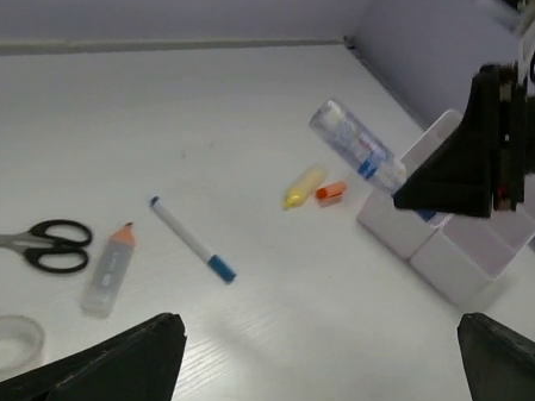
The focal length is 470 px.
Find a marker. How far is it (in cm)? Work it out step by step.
Location: (217, 264)
Edges: (151, 199), (232, 280)
Size in the image = sqrt((232 - 151)**2 + (280 - 199)**2) = 115 px
Physical size ~ 12.2 cm
Depth = focal length * physical size / size in the image = 470 * 12.2 / 115 = 49.9 cm
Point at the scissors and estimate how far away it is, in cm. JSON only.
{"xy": [37, 243], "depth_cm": 41.2}
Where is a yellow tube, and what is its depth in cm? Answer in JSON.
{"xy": [309, 181], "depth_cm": 60.6}
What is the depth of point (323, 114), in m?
0.35
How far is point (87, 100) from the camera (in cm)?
53.4
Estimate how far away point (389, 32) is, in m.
0.89
